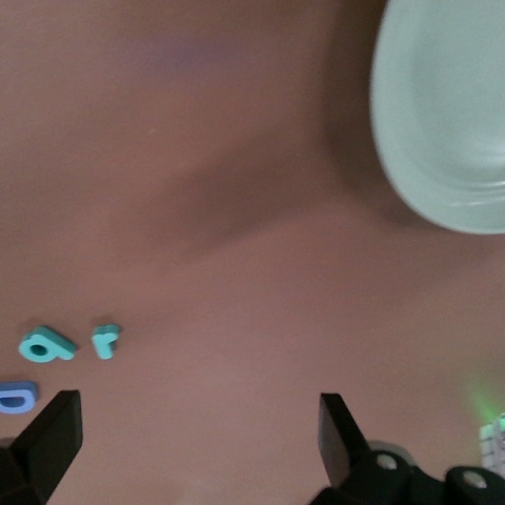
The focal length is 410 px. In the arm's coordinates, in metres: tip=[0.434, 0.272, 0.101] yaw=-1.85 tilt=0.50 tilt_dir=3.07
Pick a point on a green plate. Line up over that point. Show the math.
Green plate: at (467, 81)
Spot straight below the gripper: (190, 253)
Gap right in the picture ≈ 0.146 m
Gap up in the picture ≈ 0.097 m
Picture right, in the arm's axes = (cos(yaw), sin(yaw)) = (cos(-1.85), sin(-1.85)) = (-0.276, -0.961)
Picture up, in the arm's axes = (-sin(yaw), cos(yaw)) = (0.961, -0.276)
Move = gap right · picture right + gap up · picture up = 0.146 · (-0.276, -0.961) + 0.097 · (0.961, -0.276) = (0.053, -0.167) m
Target = tip + move = (0.434, 0.272) + (0.053, -0.167) = (0.487, 0.105) m
Distance to move = √(0.053² + (-0.167)²) = 0.175 m
Lined up before moving (within 0.02 m)? 0.175 ≥ 0.02, so no
